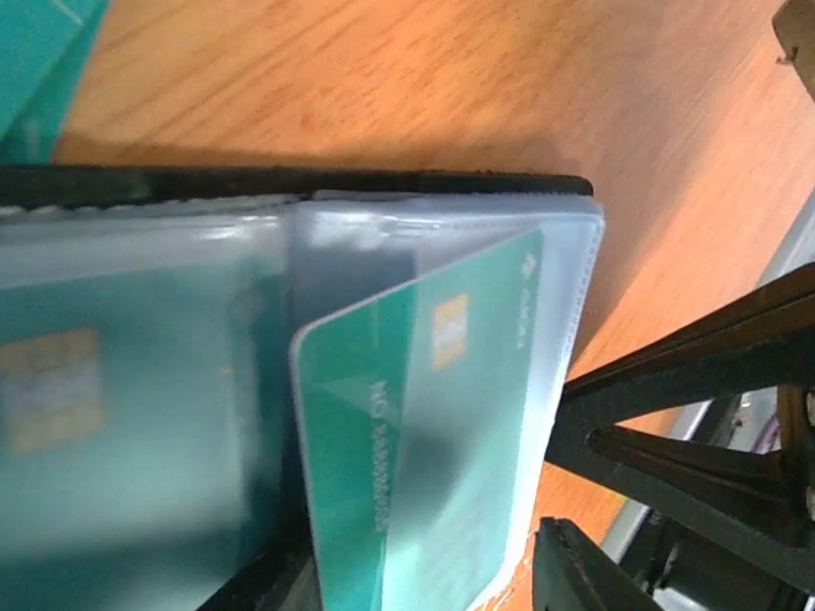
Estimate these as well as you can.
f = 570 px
> What's the planar correction from the current tool axis to the teal card near (411, 378)?
3 mm to the left and 31 mm up
> So how far away from us is the teal card near (411, 378) in this picture?
83 mm
